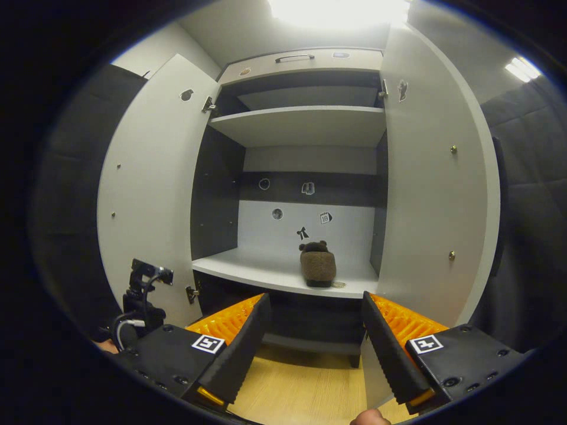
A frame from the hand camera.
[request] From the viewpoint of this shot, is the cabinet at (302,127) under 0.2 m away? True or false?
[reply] False.
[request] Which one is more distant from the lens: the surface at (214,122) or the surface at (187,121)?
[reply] The surface at (214,122).
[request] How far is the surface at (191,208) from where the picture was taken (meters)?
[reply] Roughly 0.466 m.
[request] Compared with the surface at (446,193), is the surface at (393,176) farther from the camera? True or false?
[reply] True.
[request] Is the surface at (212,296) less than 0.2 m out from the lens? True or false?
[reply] False.
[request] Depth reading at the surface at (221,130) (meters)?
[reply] Roughly 0.532 m.
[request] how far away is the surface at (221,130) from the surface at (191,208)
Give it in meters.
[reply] Roughly 0.292 m.
